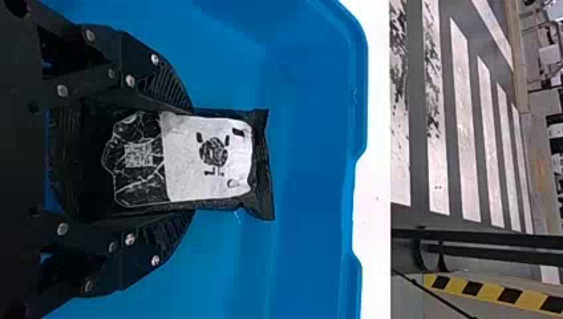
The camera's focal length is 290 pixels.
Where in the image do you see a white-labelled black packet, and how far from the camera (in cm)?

(209, 160), 18.7 cm

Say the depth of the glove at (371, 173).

glove not found

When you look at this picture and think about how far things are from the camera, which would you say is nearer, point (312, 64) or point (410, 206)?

point (312, 64)

